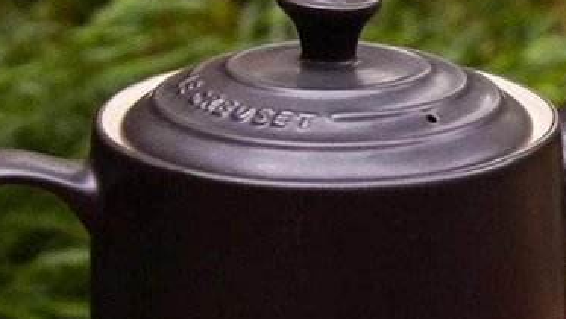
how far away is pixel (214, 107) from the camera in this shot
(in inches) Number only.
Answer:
28.8
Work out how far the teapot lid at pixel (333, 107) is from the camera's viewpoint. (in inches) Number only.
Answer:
28.7
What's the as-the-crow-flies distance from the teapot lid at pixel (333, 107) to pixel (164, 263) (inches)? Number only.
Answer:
2.2
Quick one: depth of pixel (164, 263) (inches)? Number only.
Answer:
28.6
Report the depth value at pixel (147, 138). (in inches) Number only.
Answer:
28.7
